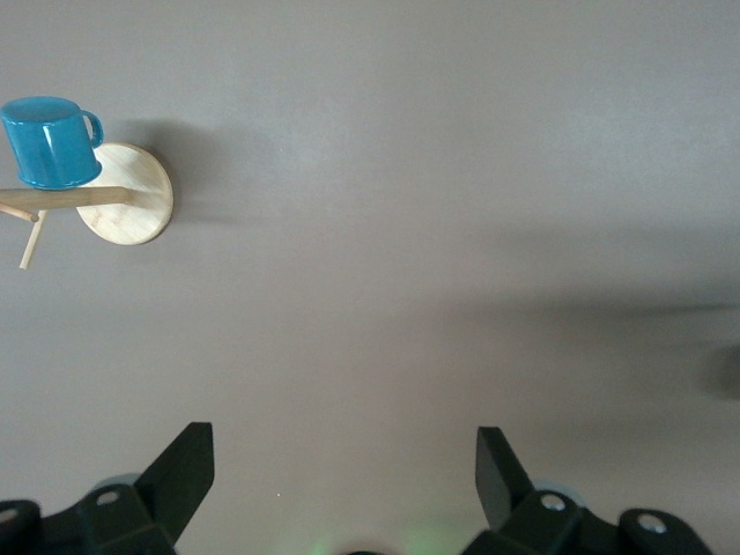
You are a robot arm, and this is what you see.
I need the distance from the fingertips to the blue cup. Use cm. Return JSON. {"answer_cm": 44.3}
